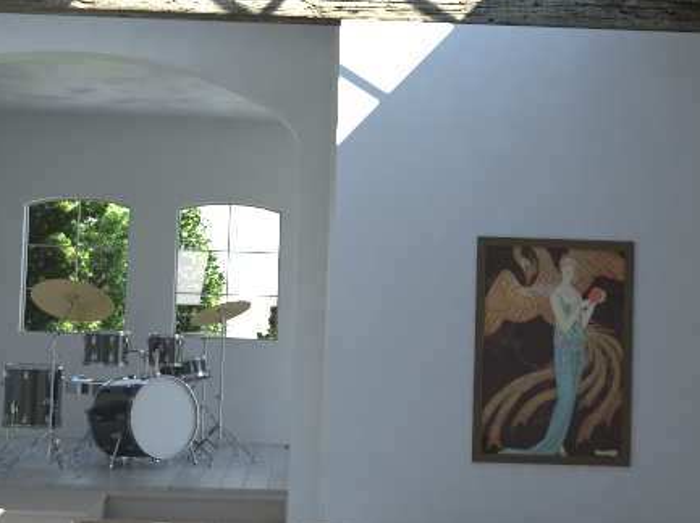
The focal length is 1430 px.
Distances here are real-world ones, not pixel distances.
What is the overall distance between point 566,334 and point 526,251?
434mm

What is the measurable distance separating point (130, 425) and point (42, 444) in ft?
6.53

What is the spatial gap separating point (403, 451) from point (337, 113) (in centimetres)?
163

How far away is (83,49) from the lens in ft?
26.0

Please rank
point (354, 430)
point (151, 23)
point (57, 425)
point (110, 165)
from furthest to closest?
1. point (110, 165)
2. point (57, 425)
3. point (151, 23)
4. point (354, 430)

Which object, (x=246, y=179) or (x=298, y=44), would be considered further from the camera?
(x=246, y=179)

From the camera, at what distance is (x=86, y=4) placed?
669cm

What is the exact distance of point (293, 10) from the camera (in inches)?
265

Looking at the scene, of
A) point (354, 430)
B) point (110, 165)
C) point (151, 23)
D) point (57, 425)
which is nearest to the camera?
point (354, 430)

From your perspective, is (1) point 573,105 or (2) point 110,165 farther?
(2) point 110,165

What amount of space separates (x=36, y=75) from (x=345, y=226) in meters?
4.97

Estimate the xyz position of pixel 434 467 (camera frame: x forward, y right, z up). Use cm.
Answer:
(666, 39, -95)

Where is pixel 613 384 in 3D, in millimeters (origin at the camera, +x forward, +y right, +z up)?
(6709, 1226, -574)

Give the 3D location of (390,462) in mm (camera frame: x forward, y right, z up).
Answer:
(6656, 186, -928)

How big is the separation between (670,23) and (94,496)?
4.82 metres

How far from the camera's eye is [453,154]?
22.1 ft

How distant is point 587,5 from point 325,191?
1910 millimetres

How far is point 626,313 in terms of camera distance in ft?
22.0

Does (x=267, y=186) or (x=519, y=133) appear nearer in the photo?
(x=519, y=133)

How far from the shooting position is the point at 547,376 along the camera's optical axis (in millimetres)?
6697

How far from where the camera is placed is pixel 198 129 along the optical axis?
13105 mm

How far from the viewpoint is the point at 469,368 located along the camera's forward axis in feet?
21.9

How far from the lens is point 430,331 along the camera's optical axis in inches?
263
